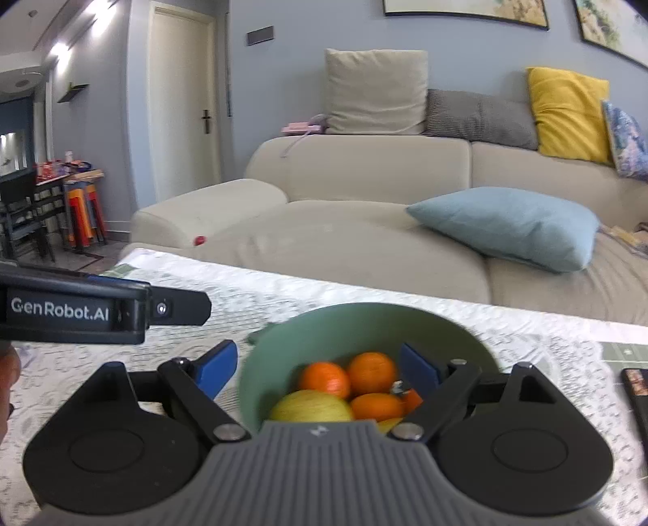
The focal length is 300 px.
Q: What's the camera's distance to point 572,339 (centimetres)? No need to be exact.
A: 31
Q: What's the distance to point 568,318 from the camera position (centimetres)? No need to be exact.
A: 36
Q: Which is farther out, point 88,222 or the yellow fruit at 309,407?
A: point 88,222
